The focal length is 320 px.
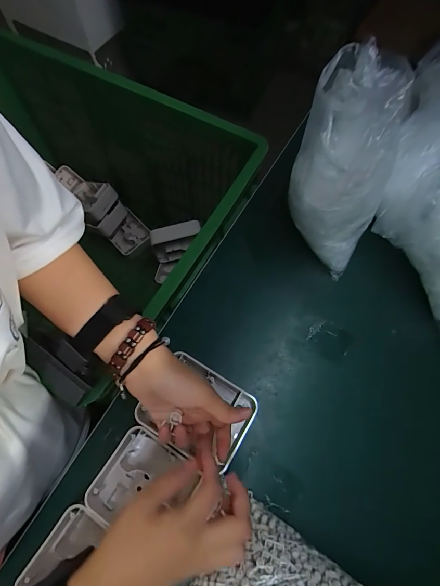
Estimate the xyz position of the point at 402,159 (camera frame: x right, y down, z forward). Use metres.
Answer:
(0.268, -0.197, 0.468)

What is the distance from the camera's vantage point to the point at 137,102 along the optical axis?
1.815ft

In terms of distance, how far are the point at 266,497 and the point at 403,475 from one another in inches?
7.76

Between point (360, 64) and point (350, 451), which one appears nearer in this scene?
point (360, 64)

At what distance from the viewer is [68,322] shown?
11.31 inches

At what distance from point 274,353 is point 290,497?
6.86 inches

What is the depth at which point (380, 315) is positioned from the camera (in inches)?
18.50

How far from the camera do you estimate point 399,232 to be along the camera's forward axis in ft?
1.504

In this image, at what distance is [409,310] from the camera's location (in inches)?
18.31

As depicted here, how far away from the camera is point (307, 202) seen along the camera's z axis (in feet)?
1.367

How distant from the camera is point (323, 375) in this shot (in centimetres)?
45.9

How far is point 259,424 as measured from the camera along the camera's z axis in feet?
1.377

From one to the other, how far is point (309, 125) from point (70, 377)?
401mm

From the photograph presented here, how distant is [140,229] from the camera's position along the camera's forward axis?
0.904m

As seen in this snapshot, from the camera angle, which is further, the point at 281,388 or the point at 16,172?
the point at 281,388

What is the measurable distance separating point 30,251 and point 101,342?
0.096 metres

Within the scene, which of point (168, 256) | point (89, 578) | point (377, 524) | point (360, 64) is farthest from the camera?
point (168, 256)

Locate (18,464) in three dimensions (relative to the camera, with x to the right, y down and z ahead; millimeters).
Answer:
(-197, 167, 313)

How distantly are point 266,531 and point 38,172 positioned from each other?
417 millimetres

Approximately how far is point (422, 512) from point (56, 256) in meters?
0.531

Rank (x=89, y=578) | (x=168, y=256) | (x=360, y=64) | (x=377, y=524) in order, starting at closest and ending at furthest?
1. (x=89, y=578)
2. (x=360, y=64)
3. (x=377, y=524)
4. (x=168, y=256)

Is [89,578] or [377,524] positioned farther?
[377,524]

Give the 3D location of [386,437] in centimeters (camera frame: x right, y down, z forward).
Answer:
(23.2, 20.2, 45.2)
